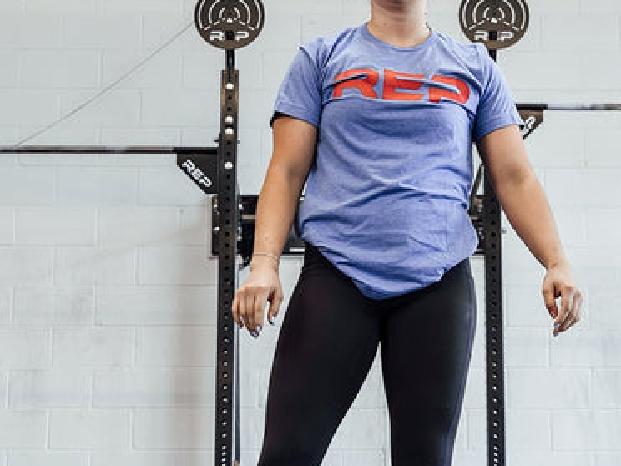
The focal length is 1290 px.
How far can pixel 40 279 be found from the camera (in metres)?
4.05

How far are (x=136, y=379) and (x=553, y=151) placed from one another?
1484 millimetres

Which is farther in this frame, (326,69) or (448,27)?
(448,27)

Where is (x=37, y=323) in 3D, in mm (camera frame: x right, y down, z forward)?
(-836, 279, 4023)

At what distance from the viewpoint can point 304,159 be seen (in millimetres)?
2232

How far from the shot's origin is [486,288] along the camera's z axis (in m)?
3.37

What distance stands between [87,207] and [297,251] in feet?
2.27

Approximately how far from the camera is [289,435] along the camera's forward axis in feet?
6.72

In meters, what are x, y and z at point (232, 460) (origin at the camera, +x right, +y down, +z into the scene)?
(-0.20, 0.59, 3.35)

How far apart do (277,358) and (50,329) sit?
79.6 inches

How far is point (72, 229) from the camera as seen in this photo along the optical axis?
160 inches

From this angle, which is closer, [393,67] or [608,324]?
[393,67]

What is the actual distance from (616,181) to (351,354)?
217 cm

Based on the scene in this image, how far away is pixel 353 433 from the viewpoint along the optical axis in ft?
12.8

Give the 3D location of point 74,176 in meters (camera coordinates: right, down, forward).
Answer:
(-0.73, -0.18, 4.09)

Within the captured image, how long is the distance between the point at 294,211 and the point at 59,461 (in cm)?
198

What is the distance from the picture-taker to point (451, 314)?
6.88ft

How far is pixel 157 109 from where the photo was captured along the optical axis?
4.15 meters

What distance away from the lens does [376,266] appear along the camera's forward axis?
209 cm

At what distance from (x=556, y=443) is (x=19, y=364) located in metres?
1.66

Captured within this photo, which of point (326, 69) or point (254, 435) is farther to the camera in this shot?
point (254, 435)
